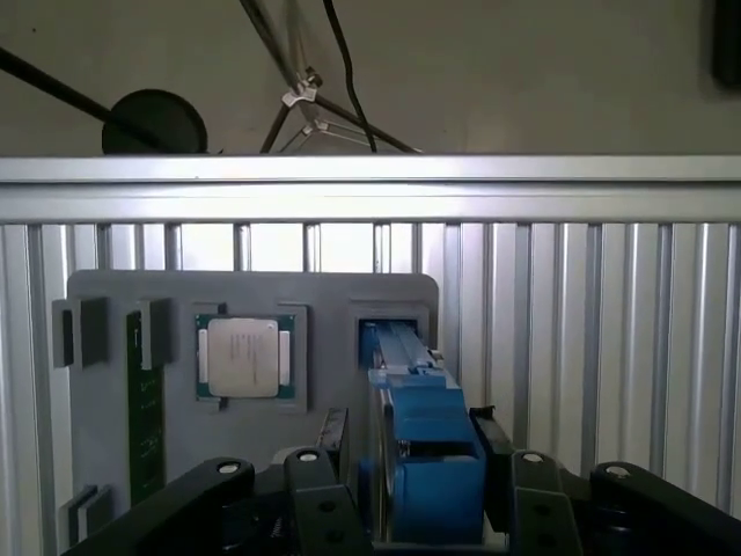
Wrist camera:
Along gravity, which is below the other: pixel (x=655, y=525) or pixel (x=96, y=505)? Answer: Pixel (x=96, y=505)
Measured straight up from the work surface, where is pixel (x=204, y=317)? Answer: 1.7 centimetres
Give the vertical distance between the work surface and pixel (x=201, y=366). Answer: 1.8 centimetres
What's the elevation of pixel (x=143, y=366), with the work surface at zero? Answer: 3.0 centimetres
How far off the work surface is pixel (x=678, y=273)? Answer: 0.0 centimetres
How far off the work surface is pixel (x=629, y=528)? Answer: 16.3 centimetres
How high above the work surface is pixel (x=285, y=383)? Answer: 1.8 centimetres
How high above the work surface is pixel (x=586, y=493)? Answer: 15.7 centimetres
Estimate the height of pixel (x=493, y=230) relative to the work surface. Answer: 0.0 centimetres
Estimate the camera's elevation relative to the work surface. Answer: 26.0 centimetres
